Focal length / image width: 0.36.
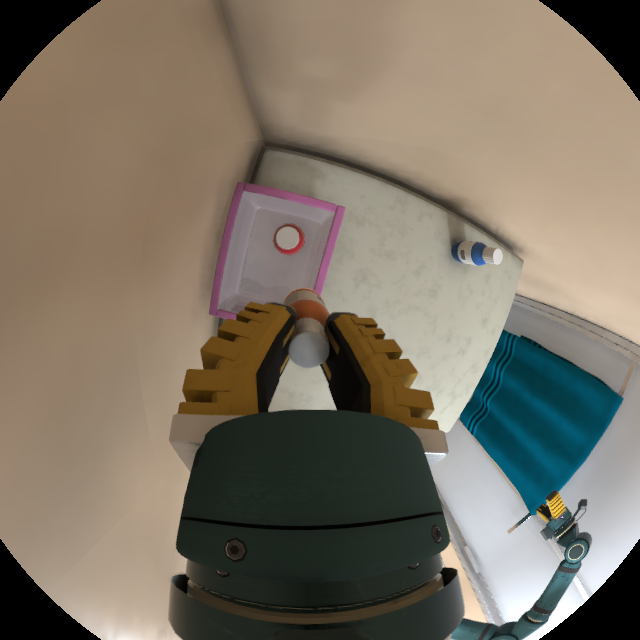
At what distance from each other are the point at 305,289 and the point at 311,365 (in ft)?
0.240

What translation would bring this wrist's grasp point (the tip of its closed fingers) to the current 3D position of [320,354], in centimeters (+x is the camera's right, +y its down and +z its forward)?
(0.6, 0.4, -0.6)

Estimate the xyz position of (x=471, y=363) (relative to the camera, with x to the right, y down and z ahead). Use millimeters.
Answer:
(279, 80, 363)

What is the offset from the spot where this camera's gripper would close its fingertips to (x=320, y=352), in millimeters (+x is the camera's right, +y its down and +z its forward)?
(6, 3, -7)

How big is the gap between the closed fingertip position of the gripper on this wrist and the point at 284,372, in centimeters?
22.5

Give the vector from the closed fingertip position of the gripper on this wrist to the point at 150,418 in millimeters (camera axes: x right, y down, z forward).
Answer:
(-129, 66, 22)

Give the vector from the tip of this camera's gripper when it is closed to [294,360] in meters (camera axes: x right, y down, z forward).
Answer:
(-0.006, 0.007, -0.007)

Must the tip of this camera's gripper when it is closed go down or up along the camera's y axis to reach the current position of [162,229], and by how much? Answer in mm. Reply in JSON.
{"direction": "up", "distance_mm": 69}

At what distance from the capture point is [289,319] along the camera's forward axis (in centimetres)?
10.8

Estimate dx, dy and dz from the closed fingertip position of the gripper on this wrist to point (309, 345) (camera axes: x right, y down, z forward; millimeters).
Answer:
(1, -1, -8)

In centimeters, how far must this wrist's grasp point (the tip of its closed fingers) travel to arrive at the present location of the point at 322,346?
1.1

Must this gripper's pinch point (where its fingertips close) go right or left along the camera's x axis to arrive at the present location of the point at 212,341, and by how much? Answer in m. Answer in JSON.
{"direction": "left", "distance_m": 0.034}

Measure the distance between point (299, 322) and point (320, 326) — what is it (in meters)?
0.011

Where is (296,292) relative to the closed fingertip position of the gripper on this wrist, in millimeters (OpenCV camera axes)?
(-11, -32, 46)

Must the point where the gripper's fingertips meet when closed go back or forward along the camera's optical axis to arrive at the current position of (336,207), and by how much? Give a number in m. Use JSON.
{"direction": "forward", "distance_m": 0.093}

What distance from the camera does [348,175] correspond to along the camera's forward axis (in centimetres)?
25.4

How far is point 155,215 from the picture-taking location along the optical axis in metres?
0.102

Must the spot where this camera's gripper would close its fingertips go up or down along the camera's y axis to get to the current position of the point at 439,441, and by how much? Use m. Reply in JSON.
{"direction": "down", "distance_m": 0.024}

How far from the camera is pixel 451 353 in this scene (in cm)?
35.0
